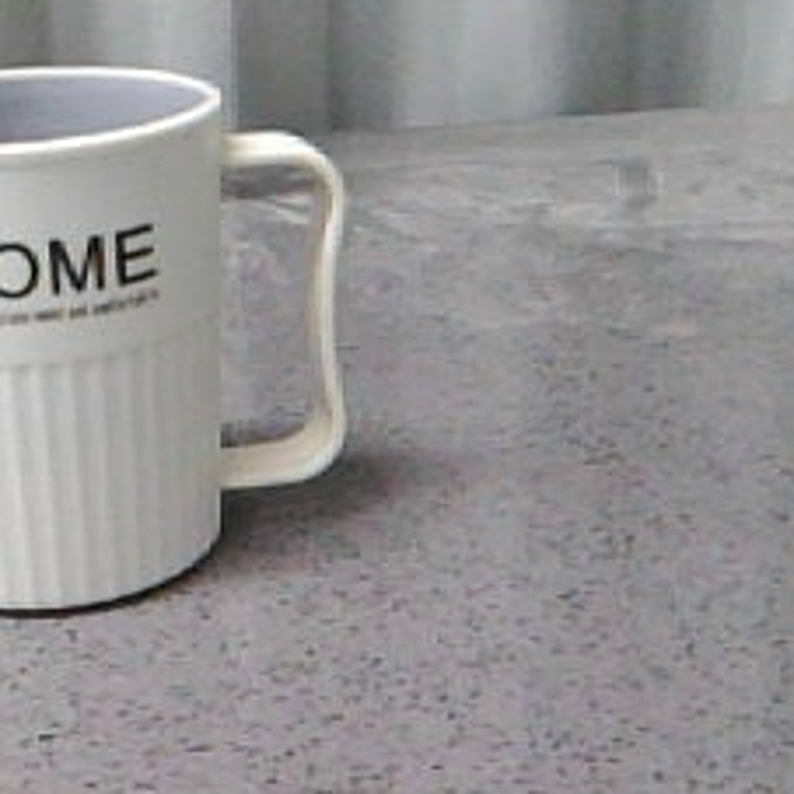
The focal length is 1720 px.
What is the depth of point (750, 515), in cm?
37.8
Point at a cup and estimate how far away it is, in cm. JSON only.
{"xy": [29, 257], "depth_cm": 31.6}
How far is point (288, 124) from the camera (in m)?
0.772
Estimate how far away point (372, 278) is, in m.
0.554
